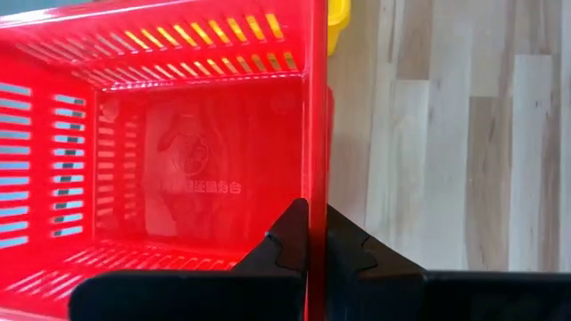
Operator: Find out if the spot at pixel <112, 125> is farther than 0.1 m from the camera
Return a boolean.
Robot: true
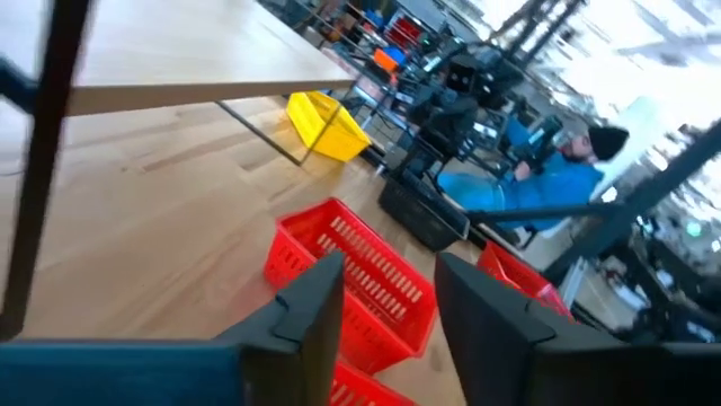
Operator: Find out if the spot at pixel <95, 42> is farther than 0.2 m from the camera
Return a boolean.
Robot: false
